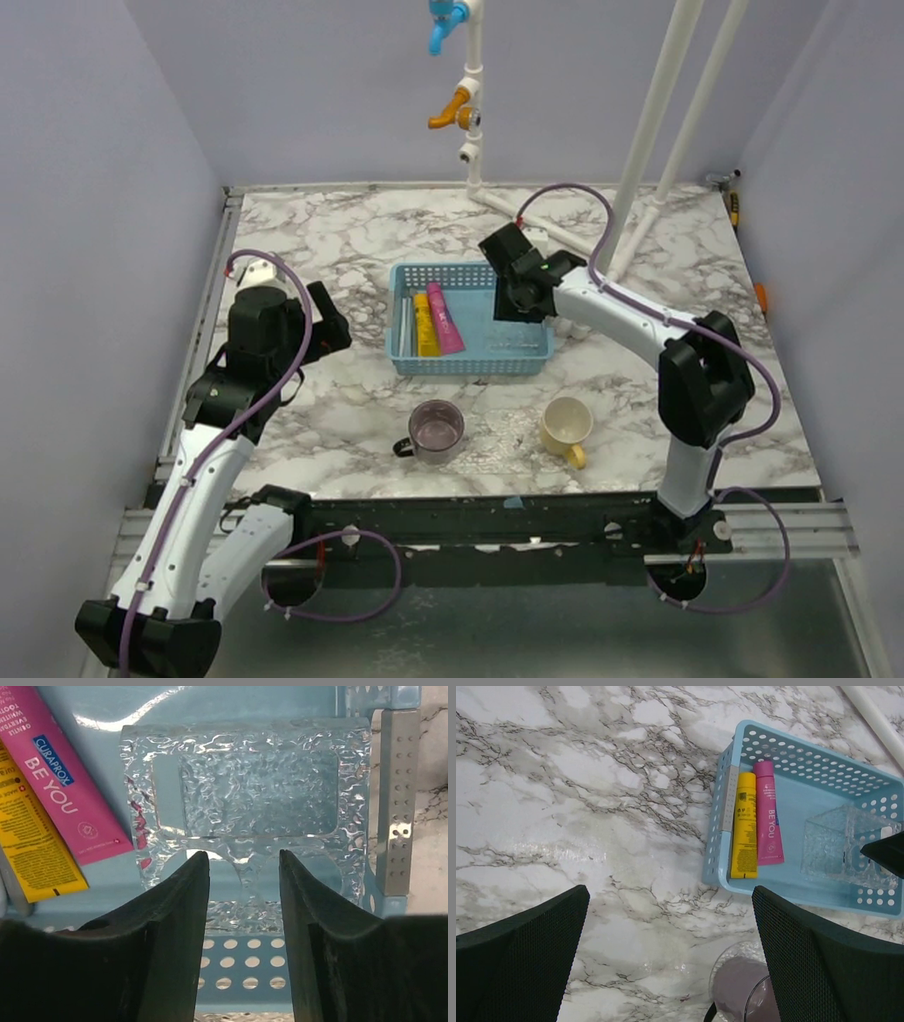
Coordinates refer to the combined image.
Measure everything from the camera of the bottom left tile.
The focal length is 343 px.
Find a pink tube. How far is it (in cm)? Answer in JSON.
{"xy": [45, 769], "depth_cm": 20.2}
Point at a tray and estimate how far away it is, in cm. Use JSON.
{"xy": [246, 778], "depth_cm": 13.8}
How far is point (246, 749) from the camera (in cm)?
13.4
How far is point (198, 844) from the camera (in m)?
0.147
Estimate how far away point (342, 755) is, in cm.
13.2
